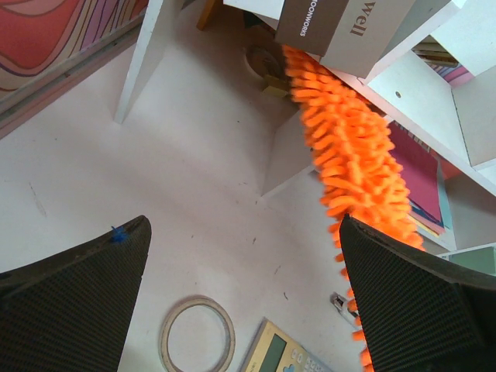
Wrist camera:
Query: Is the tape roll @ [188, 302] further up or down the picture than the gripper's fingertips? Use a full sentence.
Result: The tape roll @ [188, 302] is further down in the picture.
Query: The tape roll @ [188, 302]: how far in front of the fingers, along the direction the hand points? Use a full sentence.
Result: Looking down the gripper's axis, the fingertips are behind the tape roll @ [188, 302] by 4.4 cm.
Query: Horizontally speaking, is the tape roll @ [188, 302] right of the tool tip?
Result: no
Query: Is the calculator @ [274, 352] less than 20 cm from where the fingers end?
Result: no
